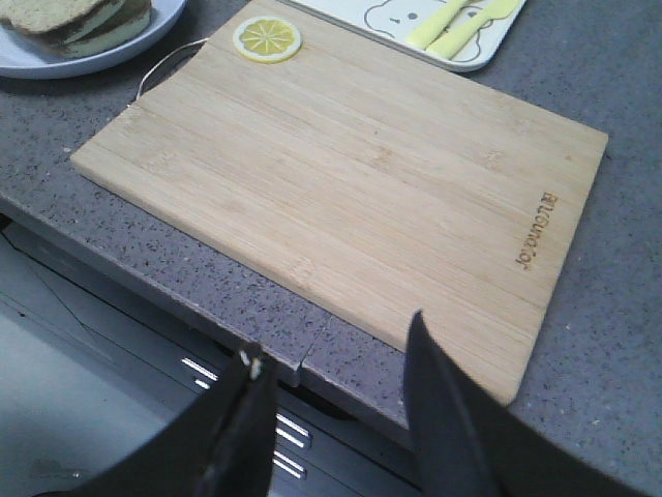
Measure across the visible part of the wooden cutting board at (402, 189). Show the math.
True size ≈ 32.2 cm
Endpoints: (176, 73), (559, 271)
Apparent size = √((559 - 176)² + (271 - 73)²) = 431 px
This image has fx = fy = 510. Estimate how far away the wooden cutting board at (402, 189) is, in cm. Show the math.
Distance = focal length × true size / apparent size = 510 × 32.2 / 431 = 38.1 cm
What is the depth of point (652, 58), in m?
0.483
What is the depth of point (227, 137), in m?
0.380
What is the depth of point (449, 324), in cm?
30.9
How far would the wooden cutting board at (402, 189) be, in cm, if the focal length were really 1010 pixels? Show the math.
Distance = focal length × true size / apparent size = 1010 × 32.2 / 431 = 75.5 cm
